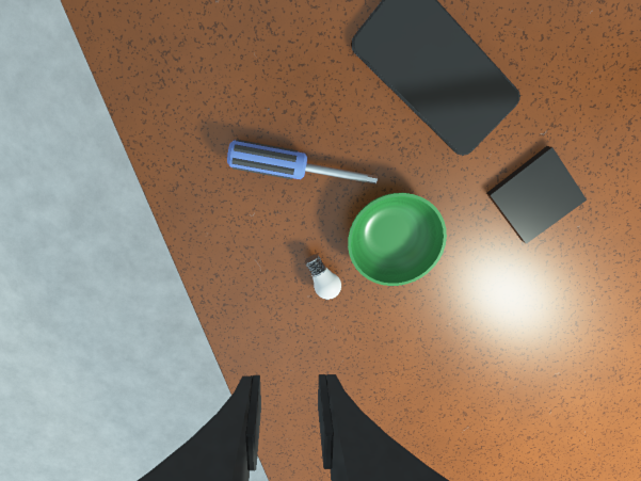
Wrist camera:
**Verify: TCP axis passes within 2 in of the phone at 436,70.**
no

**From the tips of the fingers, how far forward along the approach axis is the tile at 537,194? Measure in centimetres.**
30.9 cm

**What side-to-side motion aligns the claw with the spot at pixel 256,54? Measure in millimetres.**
left: 27 mm

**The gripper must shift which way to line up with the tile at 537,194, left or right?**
right

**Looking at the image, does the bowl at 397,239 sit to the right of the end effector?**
yes

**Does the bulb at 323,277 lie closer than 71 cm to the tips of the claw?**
yes

